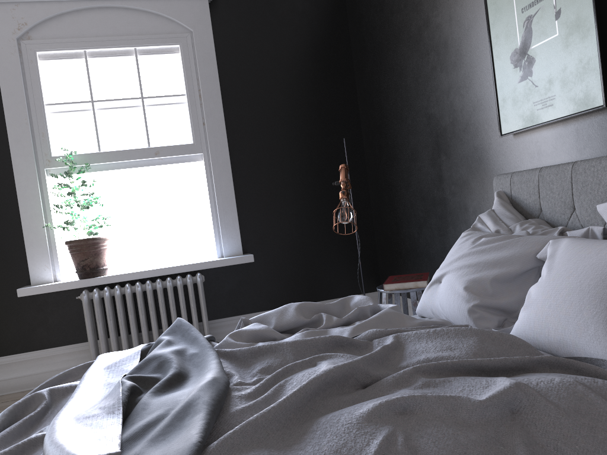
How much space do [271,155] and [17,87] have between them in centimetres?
227

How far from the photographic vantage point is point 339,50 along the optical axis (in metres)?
5.31

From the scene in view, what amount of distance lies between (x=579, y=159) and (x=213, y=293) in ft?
11.2

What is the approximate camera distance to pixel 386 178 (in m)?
4.95

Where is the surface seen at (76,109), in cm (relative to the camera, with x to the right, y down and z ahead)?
(-200, -113, 464)

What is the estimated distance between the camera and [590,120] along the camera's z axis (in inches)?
99.6

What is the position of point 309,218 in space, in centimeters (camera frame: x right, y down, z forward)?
(6, -19, 525)

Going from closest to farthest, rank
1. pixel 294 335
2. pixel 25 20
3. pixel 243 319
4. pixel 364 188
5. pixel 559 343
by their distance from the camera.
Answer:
1. pixel 559 343
2. pixel 294 335
3. pixel 243 319
4. pixel 25 20
5. pixel 364 188

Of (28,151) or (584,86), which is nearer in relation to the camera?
(584,86)

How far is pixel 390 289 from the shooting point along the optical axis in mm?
3307

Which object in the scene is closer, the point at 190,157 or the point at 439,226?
the point at 439,226

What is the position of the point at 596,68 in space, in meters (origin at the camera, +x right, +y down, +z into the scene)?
(1.33, -0.77, 2.39)

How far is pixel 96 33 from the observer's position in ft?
15.3

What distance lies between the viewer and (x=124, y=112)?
186 inches

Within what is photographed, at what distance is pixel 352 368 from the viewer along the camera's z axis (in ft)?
5.35

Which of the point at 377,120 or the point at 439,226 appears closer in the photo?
the point at 439,226

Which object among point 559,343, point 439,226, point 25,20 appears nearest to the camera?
point 559,343

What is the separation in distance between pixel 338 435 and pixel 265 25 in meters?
4.64

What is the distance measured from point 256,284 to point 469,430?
397 cm

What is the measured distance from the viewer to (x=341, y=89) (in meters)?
5.32

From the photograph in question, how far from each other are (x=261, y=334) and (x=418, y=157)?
8.29ft

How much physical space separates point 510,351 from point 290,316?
3.19 ft

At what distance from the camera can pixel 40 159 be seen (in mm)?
4545
